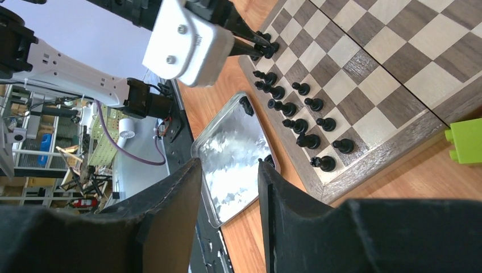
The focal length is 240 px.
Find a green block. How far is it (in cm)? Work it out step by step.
Position in the image: (464, 133)
Opposite edges: (463, 121), (463, 163)
Span in the image = 163 - 121 = 42 px
True span ≈ 3.1 cm
Depth = focal length · true span / span in the image = 240 · 3.1 / 42 = 17.7 cm
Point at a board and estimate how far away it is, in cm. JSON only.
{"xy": [383, 119], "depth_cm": 23.1}
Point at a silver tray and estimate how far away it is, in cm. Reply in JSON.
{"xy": [231, 143], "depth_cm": 43.7}
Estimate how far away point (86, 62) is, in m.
0.806
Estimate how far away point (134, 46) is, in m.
0.827
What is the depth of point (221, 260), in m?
0.416
